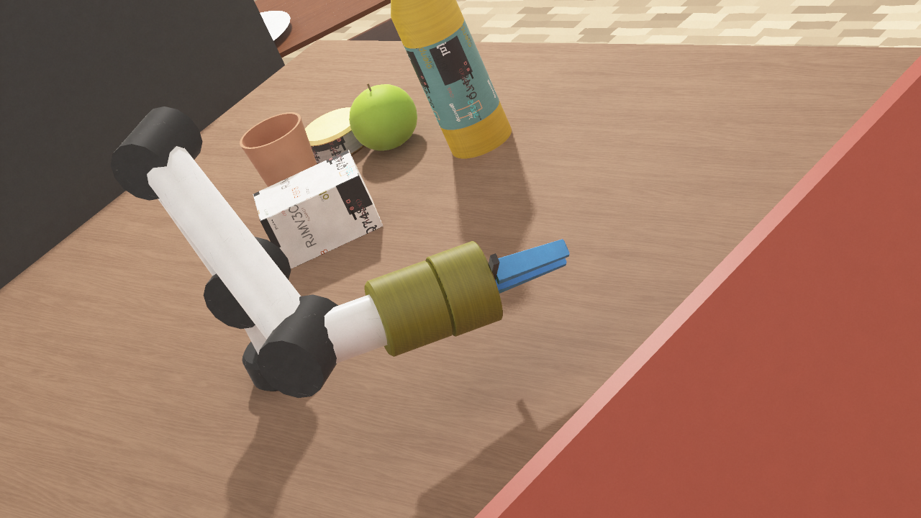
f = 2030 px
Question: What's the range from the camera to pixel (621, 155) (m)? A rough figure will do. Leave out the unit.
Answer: 2.2

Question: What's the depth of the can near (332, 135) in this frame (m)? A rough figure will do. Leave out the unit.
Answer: 2.5

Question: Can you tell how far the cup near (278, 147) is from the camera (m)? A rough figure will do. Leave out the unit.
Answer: 2.4

